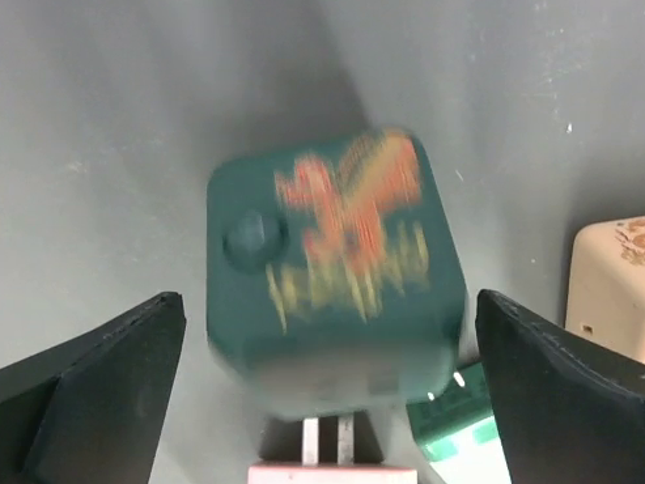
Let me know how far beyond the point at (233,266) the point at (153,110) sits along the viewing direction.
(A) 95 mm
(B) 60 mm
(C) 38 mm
C
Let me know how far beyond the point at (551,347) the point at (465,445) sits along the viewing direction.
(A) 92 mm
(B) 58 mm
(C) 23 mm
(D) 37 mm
A
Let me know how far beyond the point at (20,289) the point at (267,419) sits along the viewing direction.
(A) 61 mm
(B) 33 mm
B
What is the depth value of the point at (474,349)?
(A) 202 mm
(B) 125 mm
A
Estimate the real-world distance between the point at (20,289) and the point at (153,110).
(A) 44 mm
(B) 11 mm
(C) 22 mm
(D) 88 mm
D
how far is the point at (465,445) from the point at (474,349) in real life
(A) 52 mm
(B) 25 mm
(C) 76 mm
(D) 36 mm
D
